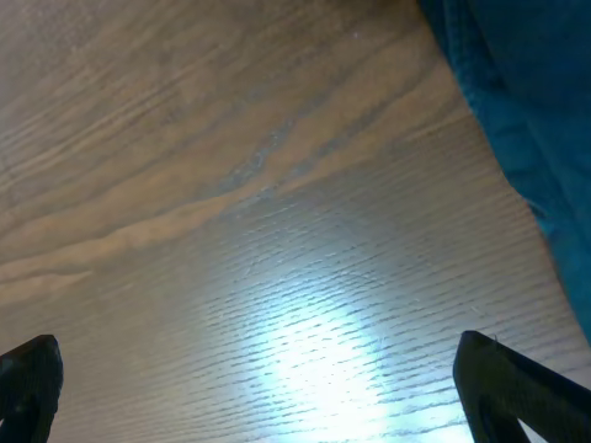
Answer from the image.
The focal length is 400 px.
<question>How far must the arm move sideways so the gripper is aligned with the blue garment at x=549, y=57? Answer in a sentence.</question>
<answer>The lateral shift required before the jaws line up with the blue garment at x=549, y=57 is 13 centimeters right.</answer>
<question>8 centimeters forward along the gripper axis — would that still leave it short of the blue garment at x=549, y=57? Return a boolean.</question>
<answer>True</answer>
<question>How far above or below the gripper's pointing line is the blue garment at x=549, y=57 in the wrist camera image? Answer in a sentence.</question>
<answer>The up/down move of the end effector in its own frame that lines it up with the blue garment at x=549, y=57 is 6 centimeters up.</answer>
